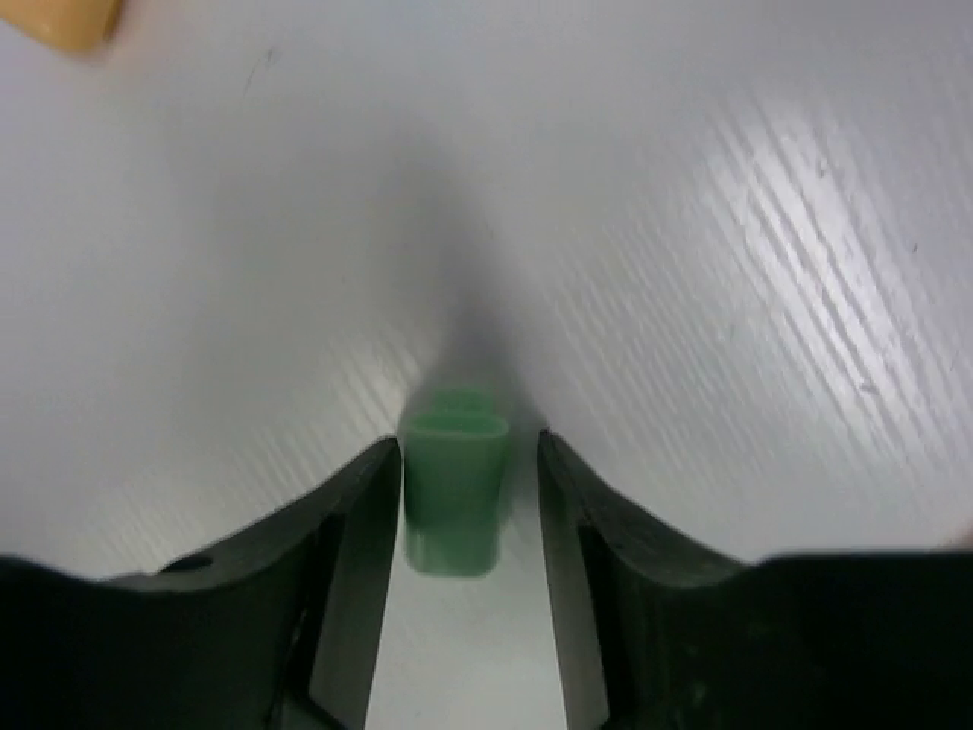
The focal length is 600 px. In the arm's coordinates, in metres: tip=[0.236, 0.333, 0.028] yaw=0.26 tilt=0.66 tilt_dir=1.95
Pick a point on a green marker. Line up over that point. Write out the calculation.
Green marker: pixel (458, 441)
Where the gripper would land: (468, 446)
Gap right in the image ≈ 0.000 m
Gap up in the image ≈ 0.006 m
Image right, in the arm's axes = (cos(yaw), sin(yaw)) = (cos(0.26), sin(0.26)) = (0.966, 0.257)
Image up, in the arm's axes = (-sin(yaw), cos(yaw)) = (-0.257, 0.966)
Move = gap right × image right + gap up × image up = 0.000 × (0.966, 0.257) + 0.006 × (-0.257, 0.966) = (-0.002, 0.006) m
Target = tip + move = (0.236, 0.333) + (-0.002, 0.006) = (0.234, 0.339) m
Distance to move = √((-0.002)² + 0.006²) = 0.006 m
Lined up to begin with (within 0.02 m)? 0.006 < 0.02, so yes
